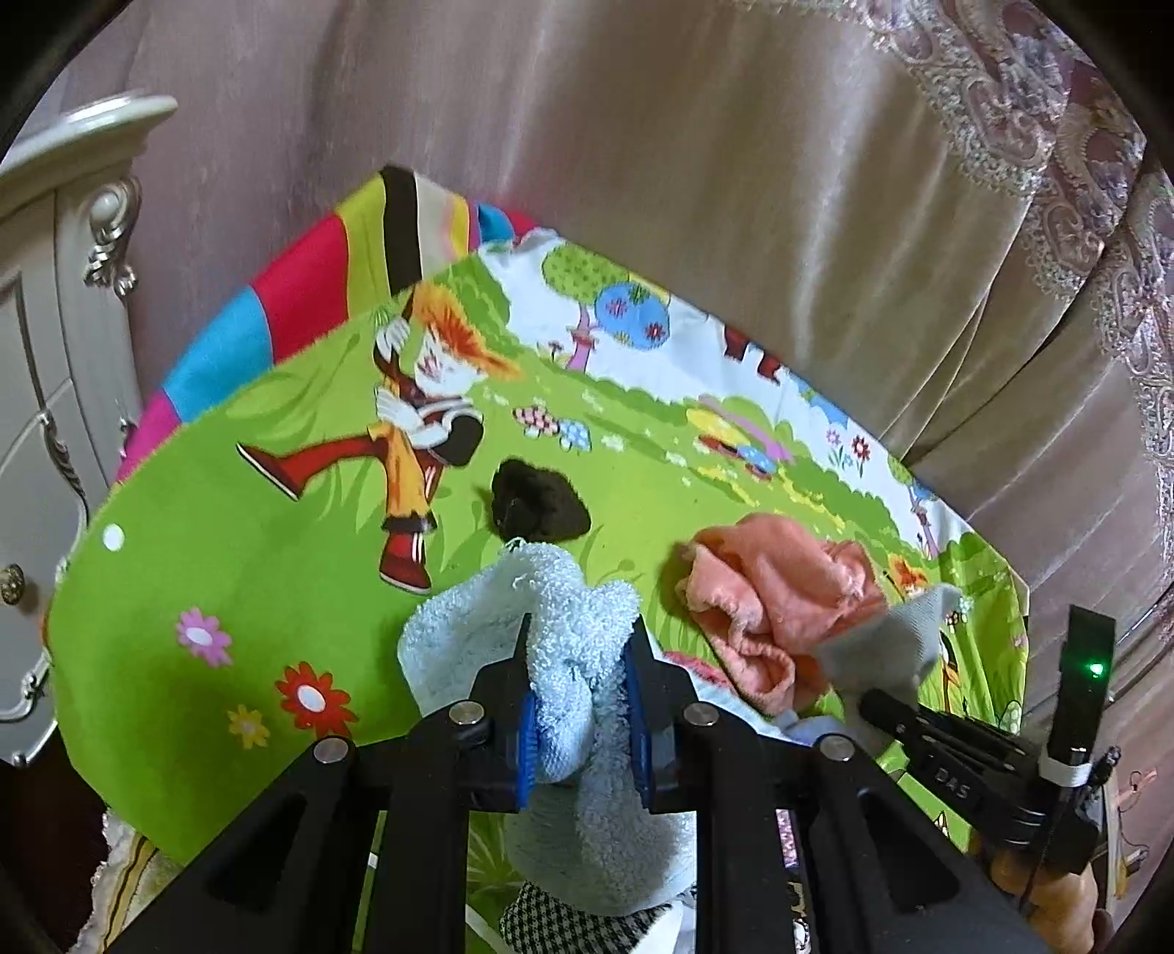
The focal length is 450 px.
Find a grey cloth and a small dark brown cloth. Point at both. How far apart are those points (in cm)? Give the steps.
Grey cloth: at (888, 646), depth ≈ 19.1 cm
Small dark brown cloth: at (540, 503), depth ≈ 24.1 cm
Gap across the image ≈ 20.0 cm
Depth gap = 24.1 − 19.1 = 5.0 cm
Straight-line distance = √(gap across the image² + depth gap²) = √(20.0² + 5.0²) = 20.6 cm
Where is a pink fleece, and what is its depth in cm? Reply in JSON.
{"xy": [771, 602], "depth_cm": 23.7}
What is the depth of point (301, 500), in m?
0.188
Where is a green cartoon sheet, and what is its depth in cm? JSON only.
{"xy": [221, 514], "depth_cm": 14.5}
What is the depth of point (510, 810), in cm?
6.5
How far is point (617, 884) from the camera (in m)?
0.073
